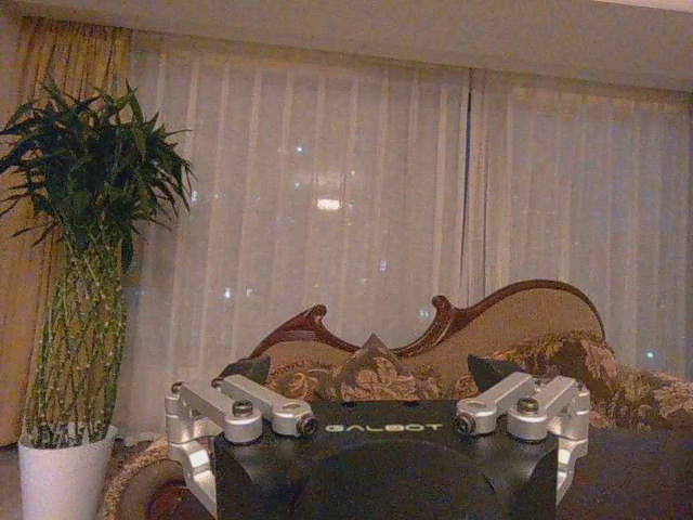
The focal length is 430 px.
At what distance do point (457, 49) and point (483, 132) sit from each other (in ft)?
1.871

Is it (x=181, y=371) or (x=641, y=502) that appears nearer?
(x=641, y=502)

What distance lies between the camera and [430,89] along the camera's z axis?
266.3 centimetres

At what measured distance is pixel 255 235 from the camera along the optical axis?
253.2 cm

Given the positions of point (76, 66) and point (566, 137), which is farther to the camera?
point (566, 137)

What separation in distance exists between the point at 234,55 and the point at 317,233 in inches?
46.62

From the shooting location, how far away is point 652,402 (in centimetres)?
156.2

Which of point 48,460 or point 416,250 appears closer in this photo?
point 48,460

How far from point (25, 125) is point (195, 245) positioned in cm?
105.3

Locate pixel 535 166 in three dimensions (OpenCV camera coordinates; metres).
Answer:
(1.202, -0.640, 2.730)

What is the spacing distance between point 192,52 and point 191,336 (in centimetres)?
168.6

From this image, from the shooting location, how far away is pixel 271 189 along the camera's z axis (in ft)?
8.355

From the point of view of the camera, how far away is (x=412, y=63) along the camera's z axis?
8.714ft

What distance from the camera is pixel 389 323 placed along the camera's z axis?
259.0 centimetres

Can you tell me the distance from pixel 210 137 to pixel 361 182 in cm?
93.5

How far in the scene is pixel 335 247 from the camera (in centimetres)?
256.5

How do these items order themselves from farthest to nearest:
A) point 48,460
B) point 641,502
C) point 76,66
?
point 76,66, point 48,460, point 641,502

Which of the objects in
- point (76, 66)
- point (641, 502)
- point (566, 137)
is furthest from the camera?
point (566, 137)

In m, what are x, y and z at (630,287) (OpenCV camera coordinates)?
(1.825, 0.139, 2.738)

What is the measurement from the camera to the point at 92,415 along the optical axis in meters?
1.780

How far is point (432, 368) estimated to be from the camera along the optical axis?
181.4 cm

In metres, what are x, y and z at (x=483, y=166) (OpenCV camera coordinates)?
(0.857, -0.632, 2.700)

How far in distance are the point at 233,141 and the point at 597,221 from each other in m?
2.347
